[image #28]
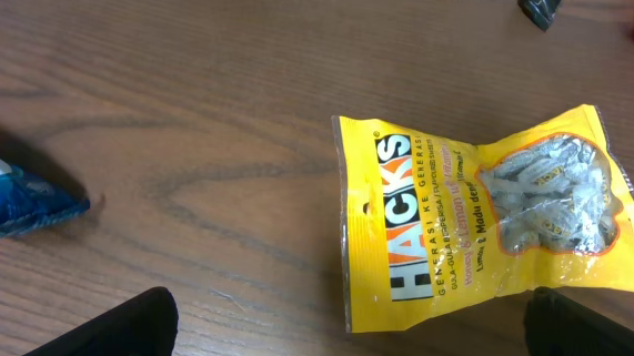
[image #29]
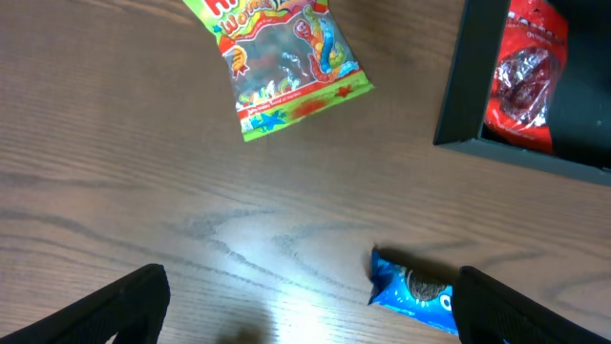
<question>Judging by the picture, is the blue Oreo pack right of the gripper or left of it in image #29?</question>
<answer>right</answer>
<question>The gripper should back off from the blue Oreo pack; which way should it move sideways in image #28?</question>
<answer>right</answer>
